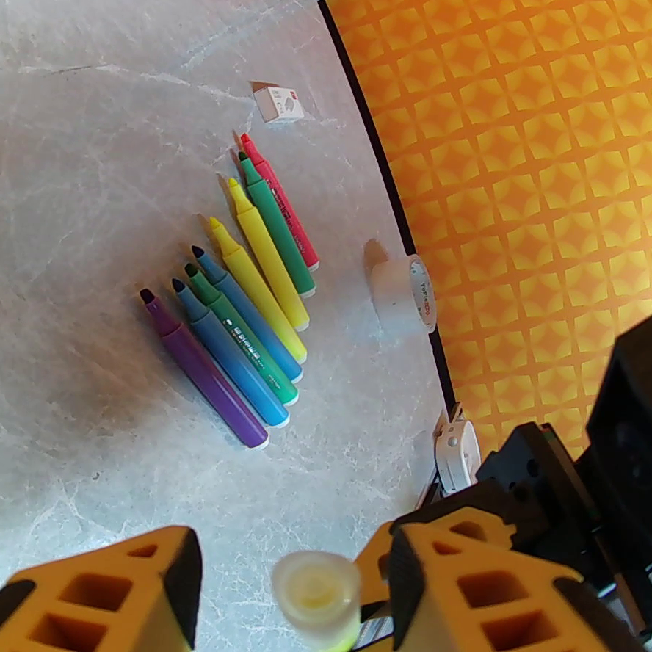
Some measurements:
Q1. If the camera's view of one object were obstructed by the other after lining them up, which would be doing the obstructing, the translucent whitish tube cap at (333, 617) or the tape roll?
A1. the translucent whitish tube cap

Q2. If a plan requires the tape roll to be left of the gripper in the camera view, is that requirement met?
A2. no

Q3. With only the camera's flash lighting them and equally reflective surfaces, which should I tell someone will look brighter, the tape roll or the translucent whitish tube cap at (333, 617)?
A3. the translucent whitish tube cap

